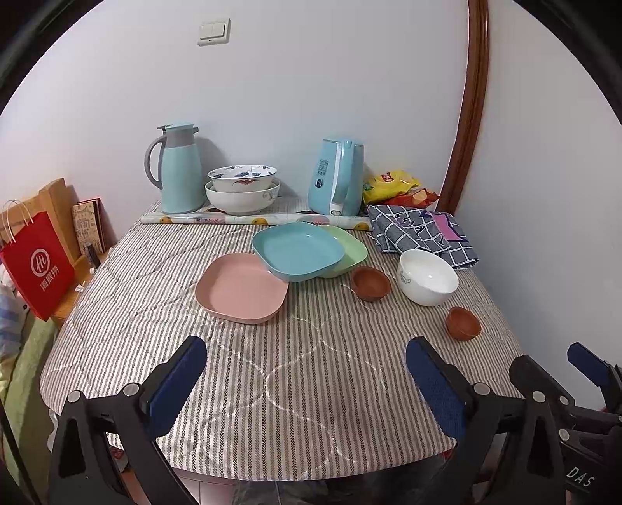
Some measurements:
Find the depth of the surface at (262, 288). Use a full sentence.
The depth of the surface at (262, 288) is 389 mm.
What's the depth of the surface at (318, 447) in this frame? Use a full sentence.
From the viewpoint of this photo, the surface at (318, 447) is 212 mm away.
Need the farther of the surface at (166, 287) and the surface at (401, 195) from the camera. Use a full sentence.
Looking at the surface at (166, 287) and the surface at (401, 195), the one further back is the surface at (401, 195).
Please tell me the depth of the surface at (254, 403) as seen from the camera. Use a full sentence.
The camera's distance to the surface at (254, 403) comes out to 247 mm.
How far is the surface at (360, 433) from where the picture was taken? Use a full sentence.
The distance between the lens and the surface at (360, 433) is 227 mm.
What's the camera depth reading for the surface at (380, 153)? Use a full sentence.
The z-distance from the camera to the surface at (380, 153) is 648 mm.
